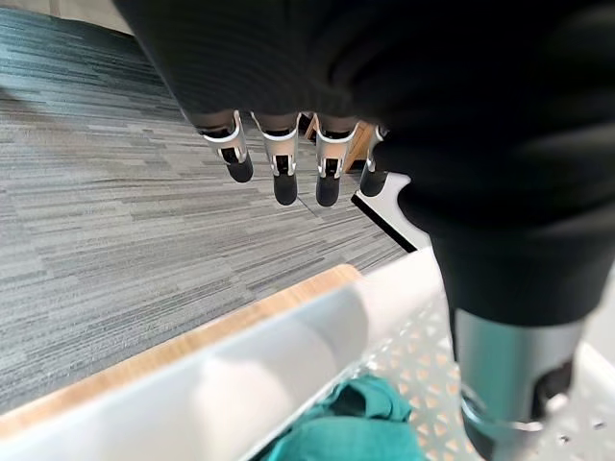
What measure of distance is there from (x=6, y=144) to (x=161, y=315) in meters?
0.665

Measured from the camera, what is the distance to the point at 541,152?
0.150 ft

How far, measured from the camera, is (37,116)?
890mm

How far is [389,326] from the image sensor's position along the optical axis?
0.448 ft

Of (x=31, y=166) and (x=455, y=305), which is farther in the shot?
(x=31, y=166)

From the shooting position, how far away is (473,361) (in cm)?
7.0

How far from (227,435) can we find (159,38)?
0.099 metres

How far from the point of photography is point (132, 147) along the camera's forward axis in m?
0.940

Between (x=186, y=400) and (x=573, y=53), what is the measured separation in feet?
0.364

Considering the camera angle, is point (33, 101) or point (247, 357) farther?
point (33, 101)

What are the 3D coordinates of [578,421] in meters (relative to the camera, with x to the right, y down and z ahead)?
(0.128, 0.084, 0.144)

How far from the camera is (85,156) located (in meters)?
0.868

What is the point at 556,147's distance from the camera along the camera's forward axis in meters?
0.045

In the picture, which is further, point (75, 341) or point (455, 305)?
point (75, 341)

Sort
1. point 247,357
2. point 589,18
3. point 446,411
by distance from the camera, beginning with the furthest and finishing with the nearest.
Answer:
point 446,411
point 247,357
point 589,18

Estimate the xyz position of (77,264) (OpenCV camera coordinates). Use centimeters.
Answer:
(-54.0, 3.7, 68.5)

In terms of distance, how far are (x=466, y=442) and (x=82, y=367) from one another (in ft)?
2.231

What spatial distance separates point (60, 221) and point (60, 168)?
0.192m

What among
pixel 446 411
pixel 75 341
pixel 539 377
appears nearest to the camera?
pixel 539 377

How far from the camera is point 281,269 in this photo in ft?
2.897

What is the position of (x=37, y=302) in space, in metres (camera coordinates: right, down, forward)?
(-0.559, 0.109, 0.605)

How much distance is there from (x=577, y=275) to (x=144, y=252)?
859mm

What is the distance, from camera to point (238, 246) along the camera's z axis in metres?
0.873
